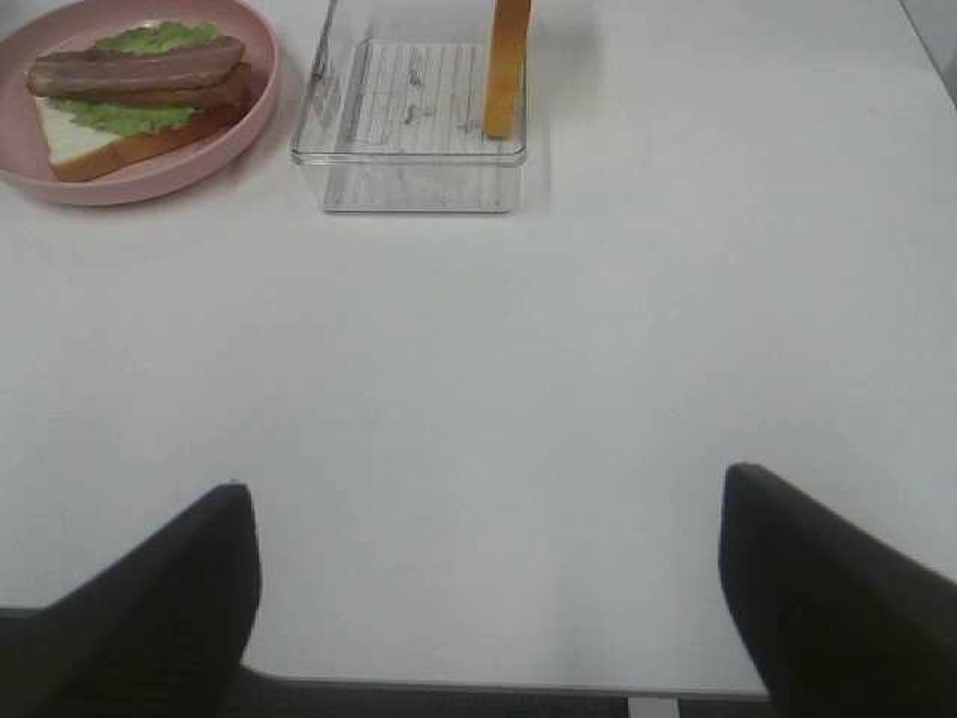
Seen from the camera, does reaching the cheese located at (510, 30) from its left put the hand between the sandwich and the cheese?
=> yes
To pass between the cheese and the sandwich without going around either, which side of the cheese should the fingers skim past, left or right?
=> left
